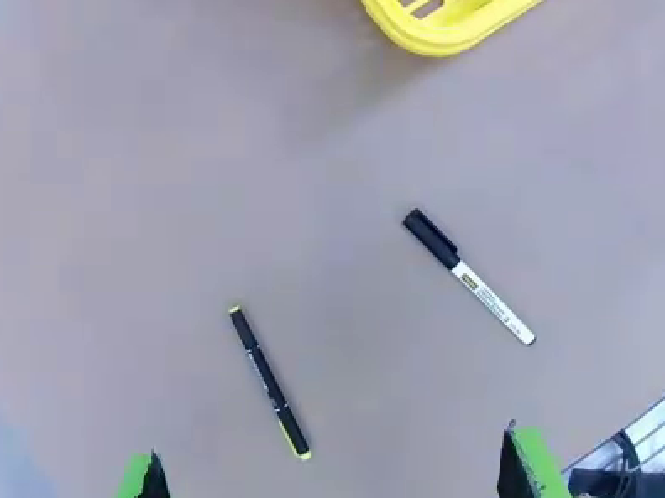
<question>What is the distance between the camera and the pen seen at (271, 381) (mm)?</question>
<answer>456 mm</answer>
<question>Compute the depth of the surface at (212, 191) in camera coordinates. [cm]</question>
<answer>44.7 cm</answer>
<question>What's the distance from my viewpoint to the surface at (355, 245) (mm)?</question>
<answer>450 mm</answer>
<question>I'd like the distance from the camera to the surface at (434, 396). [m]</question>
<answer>0.463 m</answer>
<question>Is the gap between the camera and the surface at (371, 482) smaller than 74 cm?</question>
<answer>Yes</answer>
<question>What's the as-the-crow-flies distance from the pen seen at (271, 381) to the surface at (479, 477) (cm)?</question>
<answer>19.1 cm</answer>
